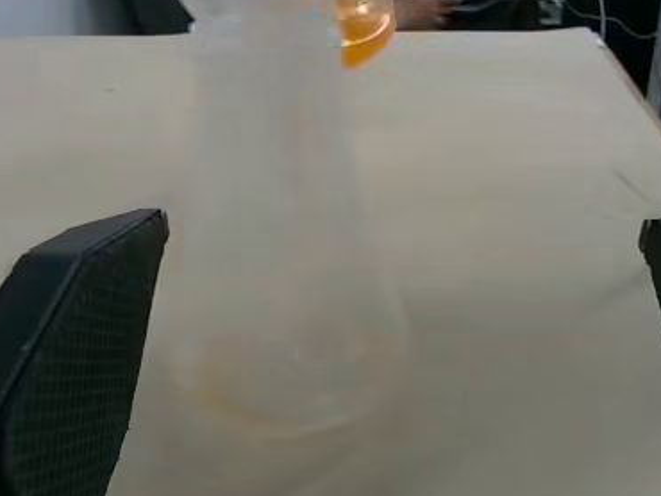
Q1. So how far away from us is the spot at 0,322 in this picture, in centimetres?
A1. The spot at 0,322 sits about 6.7 centimetres away.

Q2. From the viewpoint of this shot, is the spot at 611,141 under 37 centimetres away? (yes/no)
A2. no

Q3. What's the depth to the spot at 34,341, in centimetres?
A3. It's about 6.5 centimetres away.

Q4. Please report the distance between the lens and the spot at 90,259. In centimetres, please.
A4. The spot at 90,259 sits about 7.5 centimetres away.

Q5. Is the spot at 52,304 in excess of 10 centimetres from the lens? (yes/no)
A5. no

